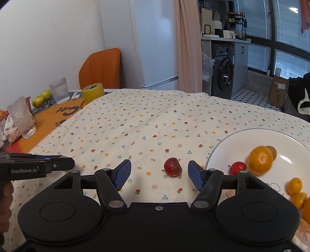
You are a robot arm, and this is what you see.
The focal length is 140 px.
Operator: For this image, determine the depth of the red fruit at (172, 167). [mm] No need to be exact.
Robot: 187 millimetres
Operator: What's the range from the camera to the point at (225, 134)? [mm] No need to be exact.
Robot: 257 millimetres
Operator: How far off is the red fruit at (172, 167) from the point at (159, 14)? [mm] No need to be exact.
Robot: 1022 millimetres
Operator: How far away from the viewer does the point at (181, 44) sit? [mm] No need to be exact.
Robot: 973 millimetres
